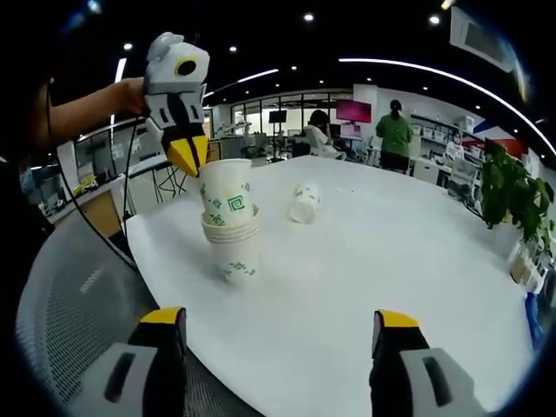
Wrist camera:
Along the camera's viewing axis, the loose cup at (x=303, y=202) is 368 millimetres out.
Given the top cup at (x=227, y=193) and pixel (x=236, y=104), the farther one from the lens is pixel (x=236, y=104).
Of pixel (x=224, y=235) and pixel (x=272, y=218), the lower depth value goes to pixel (x=224, y=235).
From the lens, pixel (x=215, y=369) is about 138 millimetres away.
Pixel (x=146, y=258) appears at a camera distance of 291 millimetres.
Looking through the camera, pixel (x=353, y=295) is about 225 millimetres away.
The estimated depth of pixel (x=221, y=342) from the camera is 169 millimetres.
